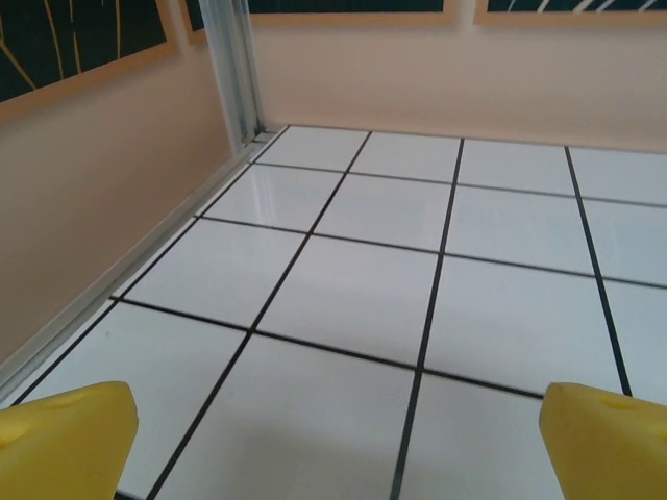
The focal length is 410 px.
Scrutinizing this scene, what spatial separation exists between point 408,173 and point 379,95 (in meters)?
0.136

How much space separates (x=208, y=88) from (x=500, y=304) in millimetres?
391

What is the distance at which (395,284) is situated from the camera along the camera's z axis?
0.270 metres

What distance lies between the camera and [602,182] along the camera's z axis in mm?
353

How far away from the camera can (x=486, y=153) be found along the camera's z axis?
40.8cm

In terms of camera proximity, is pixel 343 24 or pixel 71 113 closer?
pixel 71 113

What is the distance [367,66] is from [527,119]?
0.182 meters

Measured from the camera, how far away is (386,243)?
11.98 inches

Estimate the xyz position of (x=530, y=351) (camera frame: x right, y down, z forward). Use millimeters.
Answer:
(108, 54, 222)

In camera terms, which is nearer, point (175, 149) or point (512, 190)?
point (512, 190)

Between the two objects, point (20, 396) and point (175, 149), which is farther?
point (175, 149)

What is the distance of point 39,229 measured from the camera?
286mm

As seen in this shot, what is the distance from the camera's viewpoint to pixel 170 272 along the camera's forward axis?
0.293 m

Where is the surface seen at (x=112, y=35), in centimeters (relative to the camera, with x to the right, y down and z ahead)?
(-18.3, -18.1, 34.1)

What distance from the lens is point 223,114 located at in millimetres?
495

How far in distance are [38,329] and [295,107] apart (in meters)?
0.363

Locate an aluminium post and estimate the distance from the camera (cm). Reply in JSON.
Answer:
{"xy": [231, 69], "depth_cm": 47.8}

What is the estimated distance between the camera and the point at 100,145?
13.13 inches
